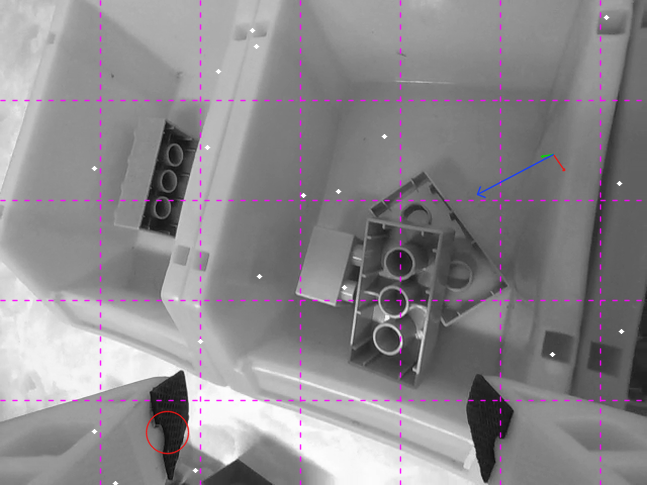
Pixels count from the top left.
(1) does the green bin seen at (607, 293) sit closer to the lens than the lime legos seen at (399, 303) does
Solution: yes
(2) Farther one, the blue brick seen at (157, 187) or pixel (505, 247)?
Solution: blue brick seen at (157, 187)
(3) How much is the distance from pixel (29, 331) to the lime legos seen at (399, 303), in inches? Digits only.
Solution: 10.7
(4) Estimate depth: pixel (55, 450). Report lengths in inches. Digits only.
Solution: 2.8
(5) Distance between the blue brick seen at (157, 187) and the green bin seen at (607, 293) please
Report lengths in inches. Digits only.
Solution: 8.5
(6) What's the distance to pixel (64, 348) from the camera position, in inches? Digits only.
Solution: 10.5
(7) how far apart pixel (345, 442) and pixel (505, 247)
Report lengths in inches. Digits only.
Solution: 4.7
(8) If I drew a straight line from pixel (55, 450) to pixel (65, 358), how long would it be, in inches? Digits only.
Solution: 9.2
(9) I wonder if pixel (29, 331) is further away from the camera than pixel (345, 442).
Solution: yes
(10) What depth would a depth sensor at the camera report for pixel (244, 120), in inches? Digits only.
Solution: 5.7
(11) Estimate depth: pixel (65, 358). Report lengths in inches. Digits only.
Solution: 10.4
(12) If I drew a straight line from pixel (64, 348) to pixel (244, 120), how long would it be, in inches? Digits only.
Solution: 8.8
